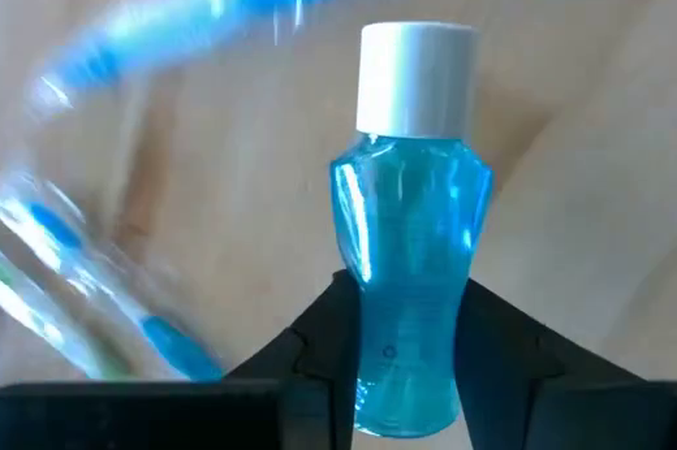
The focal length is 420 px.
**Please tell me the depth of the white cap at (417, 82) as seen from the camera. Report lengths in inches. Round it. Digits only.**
3

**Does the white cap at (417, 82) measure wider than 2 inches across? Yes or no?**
No.

